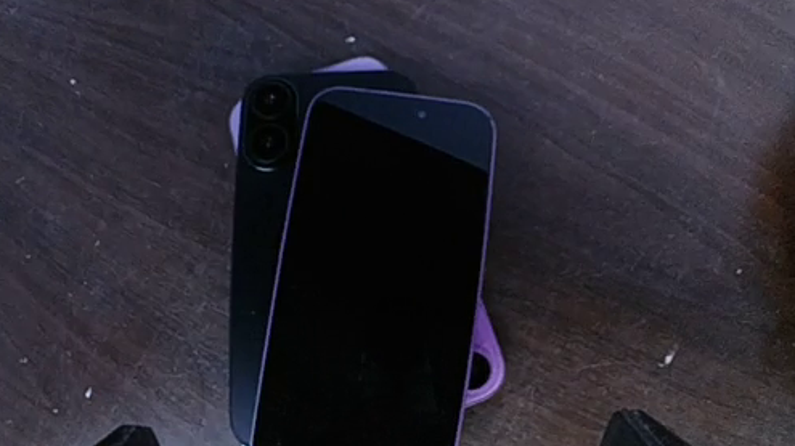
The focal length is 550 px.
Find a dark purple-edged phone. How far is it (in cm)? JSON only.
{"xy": [362, 385], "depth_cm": 17.5}
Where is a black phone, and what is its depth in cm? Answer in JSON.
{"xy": [277, 100], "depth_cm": 21.3}
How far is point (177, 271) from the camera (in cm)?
21.8
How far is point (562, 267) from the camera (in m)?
0.212
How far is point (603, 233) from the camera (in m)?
0.215
